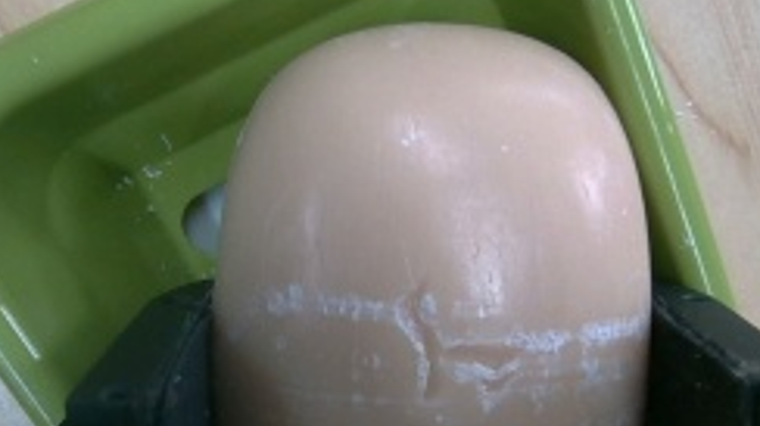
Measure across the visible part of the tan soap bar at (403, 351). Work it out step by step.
True size ≈ 5.3 cm
Endpoints: (216, 351), (643, 351)
Apparent size = 643 - 216 = 427 px
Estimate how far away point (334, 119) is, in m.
0.074
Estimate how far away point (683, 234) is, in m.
0.087
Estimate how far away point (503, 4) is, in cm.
9.0
